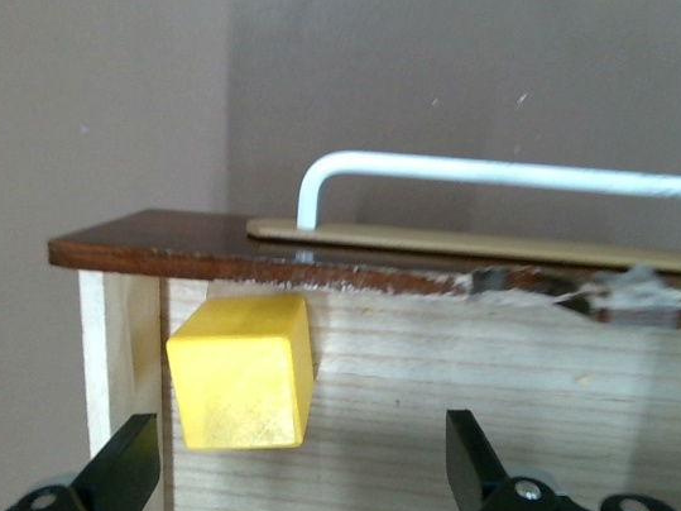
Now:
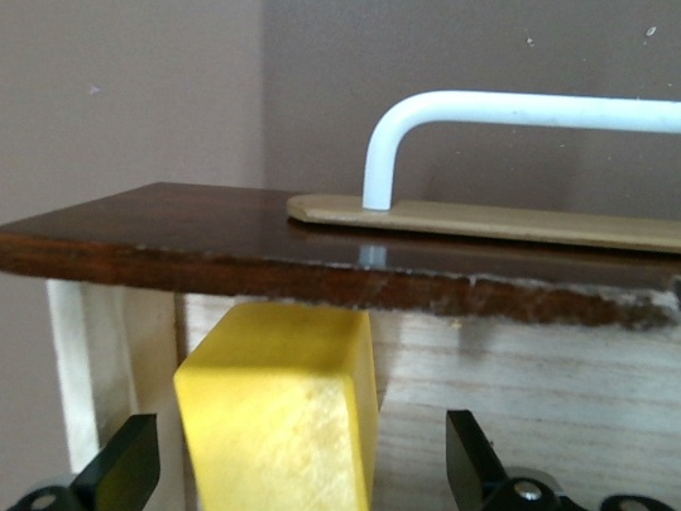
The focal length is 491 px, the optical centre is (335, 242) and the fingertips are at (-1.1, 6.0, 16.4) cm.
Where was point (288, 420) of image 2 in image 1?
[246, 371]
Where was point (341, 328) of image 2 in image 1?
[285, 310]
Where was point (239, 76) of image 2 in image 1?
[207, 124]
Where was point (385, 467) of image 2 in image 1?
[320, 424]
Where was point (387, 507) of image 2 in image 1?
[321, 455]
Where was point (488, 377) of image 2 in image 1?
[393, 351]
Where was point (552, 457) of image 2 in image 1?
[441, 410]
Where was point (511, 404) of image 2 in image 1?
[409, 370]
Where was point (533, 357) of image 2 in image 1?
[423, 335]
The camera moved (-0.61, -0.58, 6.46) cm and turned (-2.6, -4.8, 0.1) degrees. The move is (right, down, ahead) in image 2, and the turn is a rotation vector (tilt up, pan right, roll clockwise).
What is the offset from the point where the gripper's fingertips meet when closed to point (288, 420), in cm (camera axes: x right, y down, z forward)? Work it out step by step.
Same point in image 1: (246, 371)
Lens distortion: small
Without the rotation = (246, 371) rotated by (2.6, 4.8, -0.1) degrees = (289, 346)
Disparity in y = 346 - 420 = -74 px
Pixels from centre = 346 - 242 = 104 px
Depth = (focal length * move down - pixels from centre * move ahead) / disparity = (491 * (-0.58) - 104 * 6.46) / (-74) = (-284.78 - 671.84) / (-74) = -956.62 / (-74) = 12.9 cm
Right of the camera = (x - centre x) * depth / focal length = (288 - 335) * 12.9 / 491 = -1.2 cm
Down from the camera = (y - centre y) * depth / focal length = (420 - 242) * 12.9 / 491 = 4.7 cm
Offset = (right, down, depth) - fingertips = (-1.2, 4.7, 12.9) - (-1.1, 6.0, 16.4) = (-0.1, -1.3, -3.5) cm
Between the fingers? maybe
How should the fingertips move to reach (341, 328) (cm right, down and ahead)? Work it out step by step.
Same point in image 1: (285, 310)
Lens distortion: small
Without the rotation = (285, 310) rotated by (2.6, 4.8, -0.1) degrees = (327, 287)
Disparity in y = 287 - 328 = -41 px
Pixels from centre = 287 - 242 = 45 px
Depth = (focal length * move down - pixels from centre * move ahead) / disparity = (491 * (-0.58) - 45 * 6.46) / (-41) = (-284.78 - 290.7) / (-41) = -575.48 / (-41) = 14.0 cm
Right of the camera = (x - centre x) * depth / focal length = (341 - 335) * 14.0 / 491 = 0.2 cm
Down from the camera = (y - centre y) * depth / focal length = (328 - 242) * 14.0 / 491 = 2.5 cm
Offset = (right, down, depth) - fingertips = (0.2, 2.5, 14.0) - (-1.1, 6.0, 16.4) = (1.3, -3.5, -2.4) cm
Between the fingers? no
